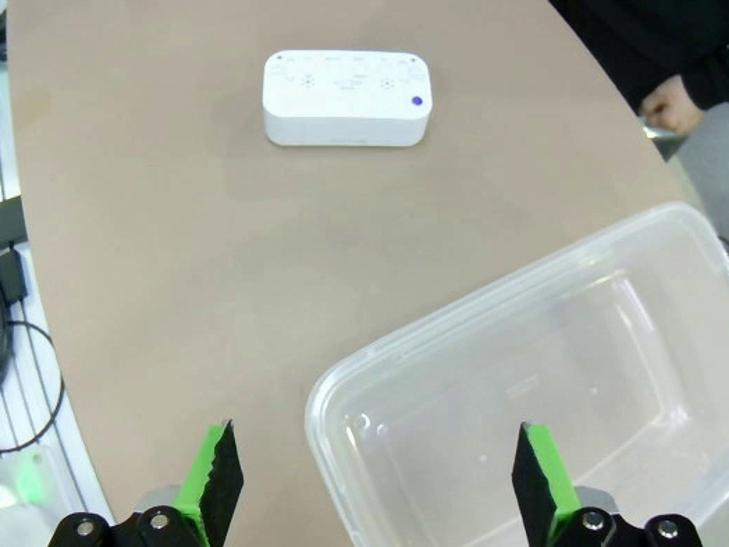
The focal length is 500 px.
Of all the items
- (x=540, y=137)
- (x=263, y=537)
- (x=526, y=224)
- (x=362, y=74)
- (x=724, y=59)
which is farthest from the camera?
(x=724, y=59)

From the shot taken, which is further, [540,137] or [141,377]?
[540,137]

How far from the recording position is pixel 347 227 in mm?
404

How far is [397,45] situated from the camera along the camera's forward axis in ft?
1.523

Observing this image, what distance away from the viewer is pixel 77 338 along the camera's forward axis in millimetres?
358

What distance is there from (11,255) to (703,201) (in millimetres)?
2017

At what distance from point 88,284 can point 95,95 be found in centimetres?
19.2

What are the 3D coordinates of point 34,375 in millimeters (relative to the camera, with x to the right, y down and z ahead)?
(-371, 112, 477)

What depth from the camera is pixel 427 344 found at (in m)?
0.295

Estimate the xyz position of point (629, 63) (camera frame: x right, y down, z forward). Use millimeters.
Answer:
(371, -295, 600)

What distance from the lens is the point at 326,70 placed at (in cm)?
39.1

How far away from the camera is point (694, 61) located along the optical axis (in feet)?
1.754

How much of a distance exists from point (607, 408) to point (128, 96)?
0.511 meters

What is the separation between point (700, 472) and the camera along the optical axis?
1.176 feet

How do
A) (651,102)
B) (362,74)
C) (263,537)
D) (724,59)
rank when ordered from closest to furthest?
1. (263,537)
2. (362,74)
3. (724,59)
4. (651,102)

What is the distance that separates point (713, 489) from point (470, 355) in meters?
0.221

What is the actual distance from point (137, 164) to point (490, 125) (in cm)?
31.9

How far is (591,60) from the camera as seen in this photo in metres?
0.489

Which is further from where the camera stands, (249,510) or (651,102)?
(651,102)

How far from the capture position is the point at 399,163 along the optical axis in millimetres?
425

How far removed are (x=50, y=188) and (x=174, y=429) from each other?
244mm

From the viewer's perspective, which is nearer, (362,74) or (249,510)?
(249,510)

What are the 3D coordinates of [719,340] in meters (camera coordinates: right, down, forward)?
(0.288, 0.051, 0.336)
